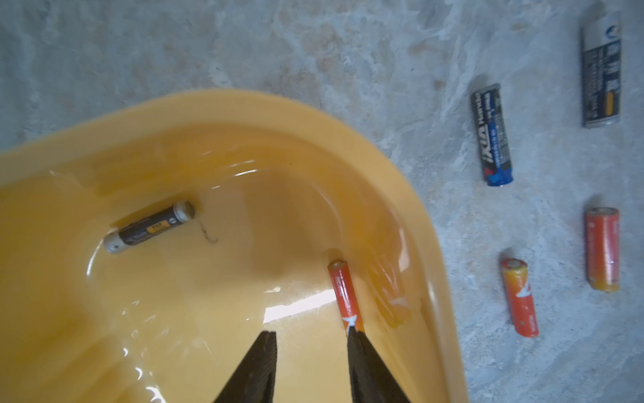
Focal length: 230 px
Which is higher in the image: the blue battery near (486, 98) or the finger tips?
In the image, the blue battery near (486, 98) appears higher than the finger tips.
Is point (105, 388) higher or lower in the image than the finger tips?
In the image, point (105, 388) appears lower than the finger tips.
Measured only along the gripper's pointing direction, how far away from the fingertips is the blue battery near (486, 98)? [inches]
About 1.8 inches along the axis.
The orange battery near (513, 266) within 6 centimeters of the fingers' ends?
nope
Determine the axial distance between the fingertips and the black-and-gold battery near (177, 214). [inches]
About 1.0 inches, forward only.
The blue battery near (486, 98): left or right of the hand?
Easy: right.
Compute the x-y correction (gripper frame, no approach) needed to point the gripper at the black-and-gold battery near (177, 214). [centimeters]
Move 6.1 centimeters to the left and 4.1 centimeters up.
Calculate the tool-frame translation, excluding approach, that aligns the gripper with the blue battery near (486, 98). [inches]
Aligning the claw with the blue battery near (486, 98) in the gripper's frame takes 3.0 inches to the right and 3.3 inches up.
